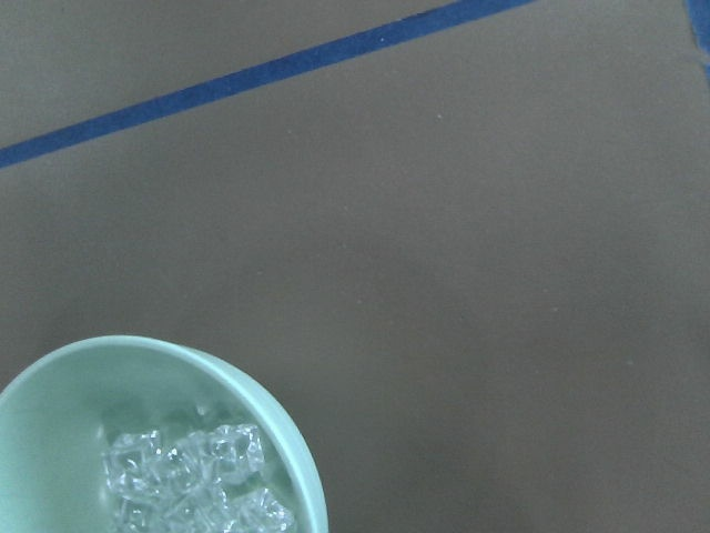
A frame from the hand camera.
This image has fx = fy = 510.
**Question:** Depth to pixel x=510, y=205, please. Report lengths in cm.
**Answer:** 19.6 centimetres.

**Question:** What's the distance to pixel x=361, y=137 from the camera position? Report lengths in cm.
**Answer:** 21.3 centimetres.

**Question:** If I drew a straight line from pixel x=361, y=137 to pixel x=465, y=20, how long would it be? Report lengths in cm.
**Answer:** 6.2 centimetres.

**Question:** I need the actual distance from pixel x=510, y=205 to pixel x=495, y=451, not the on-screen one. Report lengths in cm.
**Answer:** 9.3 centimetres.

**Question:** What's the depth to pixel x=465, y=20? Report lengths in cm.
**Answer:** 20.6 centimetres.

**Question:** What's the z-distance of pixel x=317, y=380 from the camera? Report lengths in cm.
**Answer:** 21.0 centimetres.

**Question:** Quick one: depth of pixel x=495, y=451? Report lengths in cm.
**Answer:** 19.2 centimetres.

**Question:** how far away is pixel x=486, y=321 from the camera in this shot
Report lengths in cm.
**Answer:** 19.6 centimetres.

